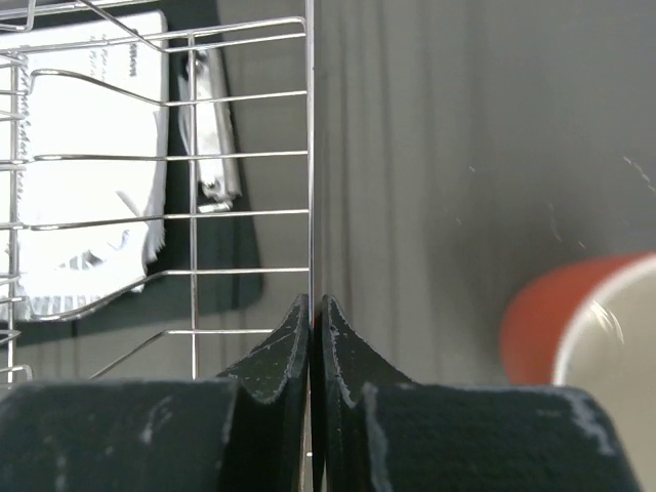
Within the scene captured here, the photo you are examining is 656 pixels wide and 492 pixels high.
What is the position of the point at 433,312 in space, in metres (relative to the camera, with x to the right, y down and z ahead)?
(0.055, 0.033, 0.212)

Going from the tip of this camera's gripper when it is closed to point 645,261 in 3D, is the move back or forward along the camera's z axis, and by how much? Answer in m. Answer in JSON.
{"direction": "back", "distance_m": 0.040}

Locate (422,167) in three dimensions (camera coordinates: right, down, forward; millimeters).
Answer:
(51, -44, 216)

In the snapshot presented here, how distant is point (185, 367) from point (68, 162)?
14.2 cm

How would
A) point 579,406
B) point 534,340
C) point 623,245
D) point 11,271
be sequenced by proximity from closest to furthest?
point 579,406 → point 534,340 → point 623,245 → point 11,271

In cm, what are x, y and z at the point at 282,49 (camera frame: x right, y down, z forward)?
(-2.6, -11.6, 23.1)

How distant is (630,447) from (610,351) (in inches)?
1.94

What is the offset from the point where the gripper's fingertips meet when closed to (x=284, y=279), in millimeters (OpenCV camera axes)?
(-21, -3, 76)

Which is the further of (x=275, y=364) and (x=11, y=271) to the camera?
(x=11, y=271)

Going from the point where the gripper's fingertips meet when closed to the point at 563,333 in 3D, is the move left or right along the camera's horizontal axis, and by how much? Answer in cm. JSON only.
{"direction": "right", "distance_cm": 7.0}

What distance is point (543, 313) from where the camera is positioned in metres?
0.139

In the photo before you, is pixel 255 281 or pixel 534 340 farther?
pixel 255 281

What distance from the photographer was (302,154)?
22.6 cm

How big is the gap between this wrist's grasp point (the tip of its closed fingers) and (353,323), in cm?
7.4

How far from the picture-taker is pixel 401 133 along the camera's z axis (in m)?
0.219

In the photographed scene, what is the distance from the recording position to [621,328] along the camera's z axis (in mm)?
183

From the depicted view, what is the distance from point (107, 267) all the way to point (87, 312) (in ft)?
0.145

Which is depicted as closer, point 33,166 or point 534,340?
point 534,340

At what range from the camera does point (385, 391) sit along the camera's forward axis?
0.033 m

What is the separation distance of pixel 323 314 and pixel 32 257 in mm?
199

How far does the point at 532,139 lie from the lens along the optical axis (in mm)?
208

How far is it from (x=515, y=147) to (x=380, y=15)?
0.104m

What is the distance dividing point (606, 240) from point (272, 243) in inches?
6.84

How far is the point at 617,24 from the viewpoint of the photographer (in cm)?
20.4

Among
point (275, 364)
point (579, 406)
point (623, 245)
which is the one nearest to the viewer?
point (579, 406)

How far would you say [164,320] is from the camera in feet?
0.770

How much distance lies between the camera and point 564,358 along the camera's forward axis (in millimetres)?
110
